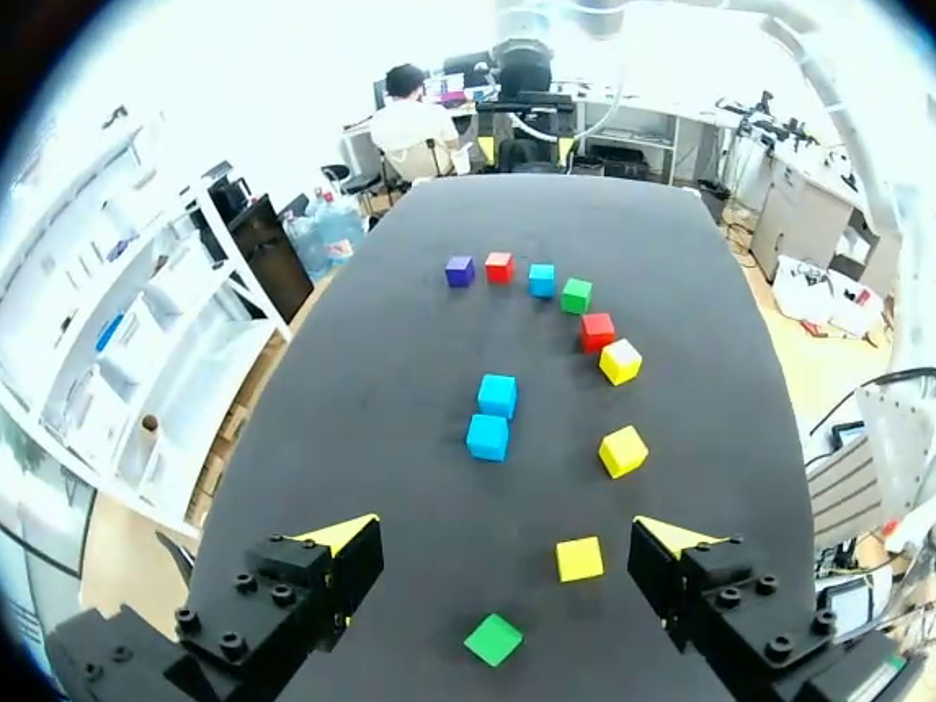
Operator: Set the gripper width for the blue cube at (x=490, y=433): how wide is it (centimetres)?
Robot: around 3.6 centimetres
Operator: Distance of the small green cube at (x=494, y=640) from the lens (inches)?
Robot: around 8.1 inches
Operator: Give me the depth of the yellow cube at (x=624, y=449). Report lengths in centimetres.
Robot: around 27.7 centimetres
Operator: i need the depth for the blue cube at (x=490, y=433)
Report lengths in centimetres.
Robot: around 30.2 centimetres
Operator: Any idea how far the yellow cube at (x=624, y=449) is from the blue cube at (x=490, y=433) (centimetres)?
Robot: around 11.7 centimetres
